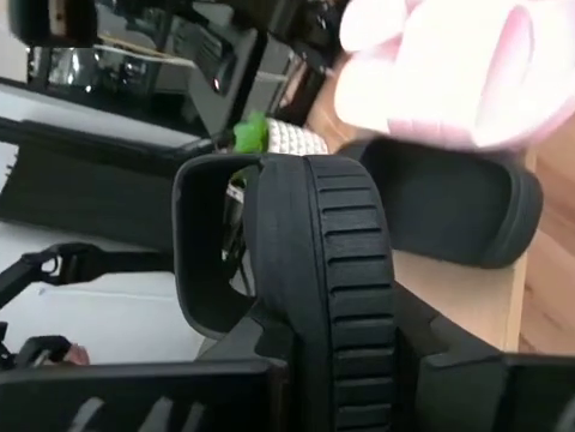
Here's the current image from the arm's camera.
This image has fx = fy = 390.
Question: Where along the depth axis is the spot at (316, 211), counting from the camera? Answer in a sentence.
Answer: The spot at (316, 211) sits about 8.2cm away.

Question: In this image, which is closer: the spot at (398, 31) or the spot at (361, 327)? Answer in a sentence.
Answer: It's the spot at (361, 327).

Question: In this picture, how far from the camera is the spot at (457, 96)? Tell me briefly.
Answer: 24.9cm or so.

Question: Range to the spot at (126, 89)? Answer in a sentence.
Answer: The depth is 368.5cm.

Question: Which is farther away in this picture, the spot at (303, 256) or the spot at (357, 150)? Answer in a sentence.
Answer: The spot at (357, 150) is farther.

